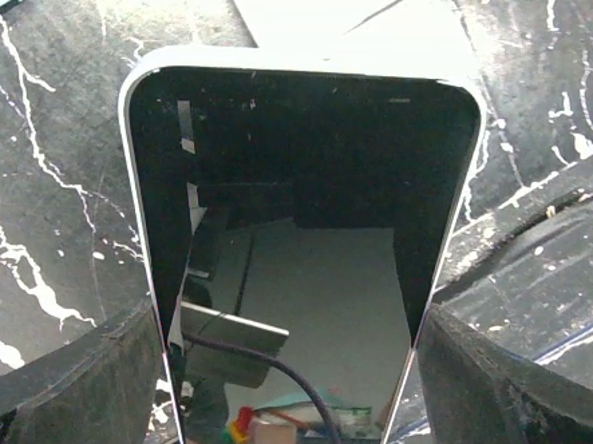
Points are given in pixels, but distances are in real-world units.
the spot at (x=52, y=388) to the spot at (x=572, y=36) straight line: 23.7 cm.
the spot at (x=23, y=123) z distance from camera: 20.2 cm.
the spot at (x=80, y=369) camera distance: 9.1 cm.
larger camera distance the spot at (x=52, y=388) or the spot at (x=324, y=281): The spot at (x=324, y=281).
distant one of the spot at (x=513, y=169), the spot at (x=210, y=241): The spot at (x=513, y=169).
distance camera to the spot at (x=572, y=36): 22.6 cm.
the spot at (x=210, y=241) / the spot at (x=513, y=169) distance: 17.2 cm.
